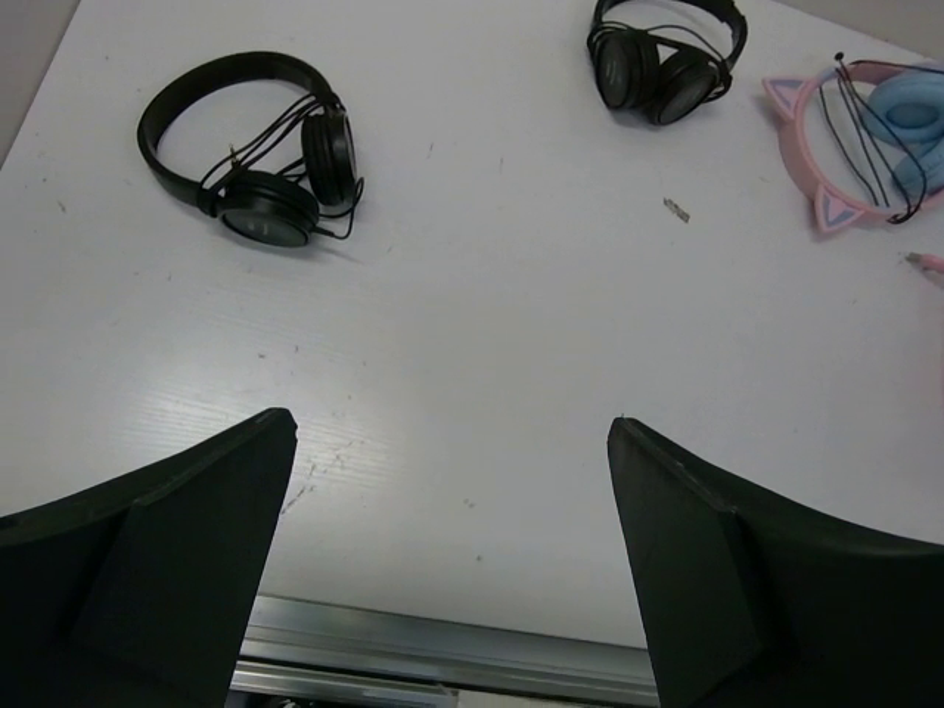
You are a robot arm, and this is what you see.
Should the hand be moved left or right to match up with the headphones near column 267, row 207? Left.
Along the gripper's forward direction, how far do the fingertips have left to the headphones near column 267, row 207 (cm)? About 25.0 cm.
